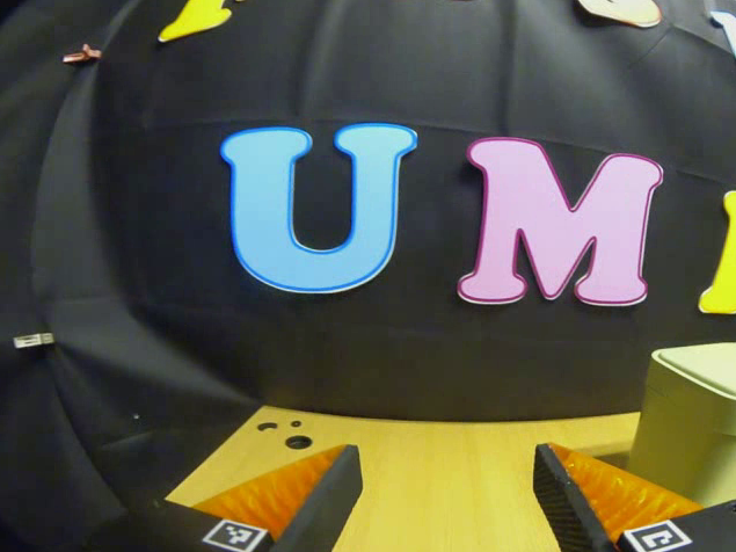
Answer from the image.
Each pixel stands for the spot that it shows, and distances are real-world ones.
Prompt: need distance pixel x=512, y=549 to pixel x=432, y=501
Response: 15.6 centimetres

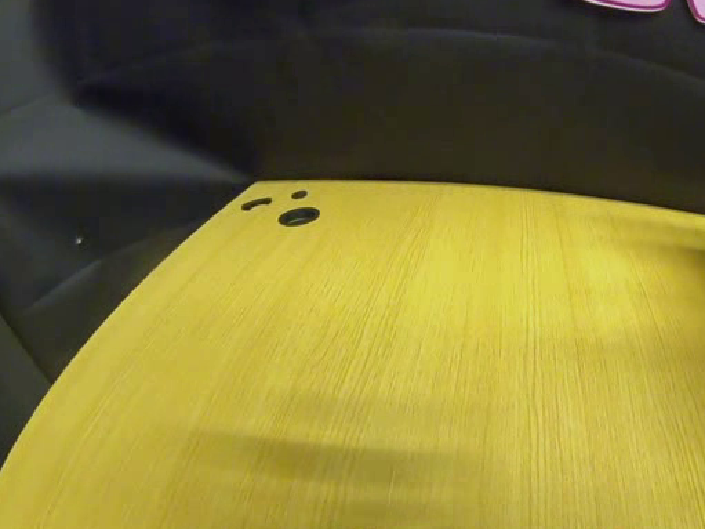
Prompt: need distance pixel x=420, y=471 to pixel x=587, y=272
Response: 29.8 centimetres

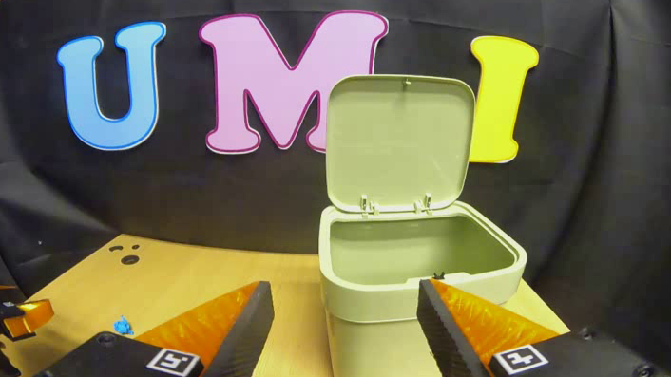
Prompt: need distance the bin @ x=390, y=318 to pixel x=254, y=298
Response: 14.9 centimetres

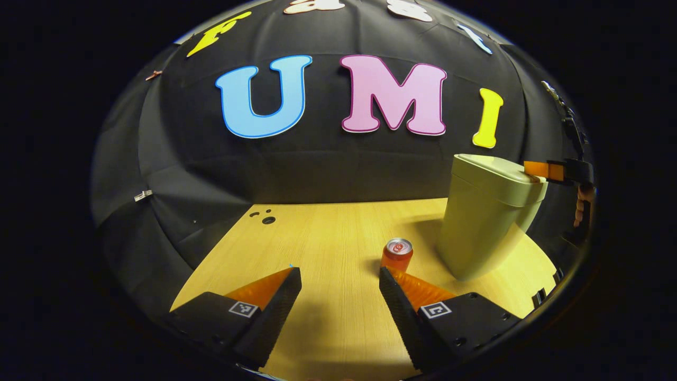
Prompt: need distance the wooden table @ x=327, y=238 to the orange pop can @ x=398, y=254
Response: 25.3 centimetres

